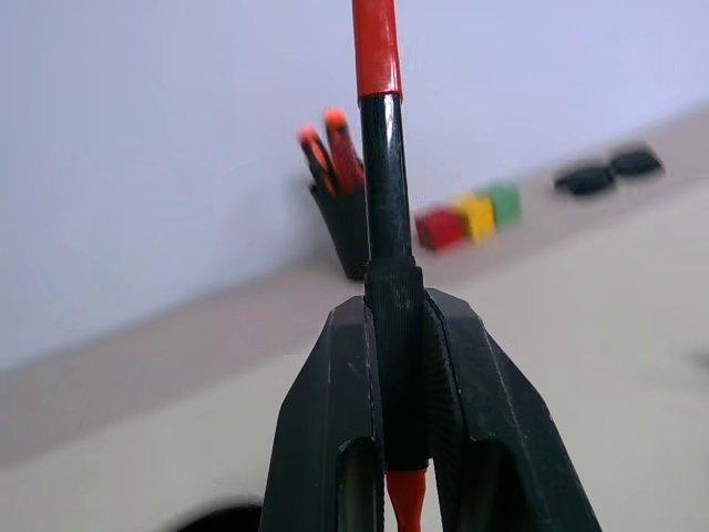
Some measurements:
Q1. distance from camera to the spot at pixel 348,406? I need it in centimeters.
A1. about 6.3 centimeters

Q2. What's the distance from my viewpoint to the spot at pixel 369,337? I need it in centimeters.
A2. about 7.5 centimeters

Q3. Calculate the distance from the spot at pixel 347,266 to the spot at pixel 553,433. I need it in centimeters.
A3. about 44.3 centimeters

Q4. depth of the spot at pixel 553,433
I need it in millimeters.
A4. about 61 millimeters

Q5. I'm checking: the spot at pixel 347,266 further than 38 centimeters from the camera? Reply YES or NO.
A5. YES

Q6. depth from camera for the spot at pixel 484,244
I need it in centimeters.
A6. about 51.1 centimeters

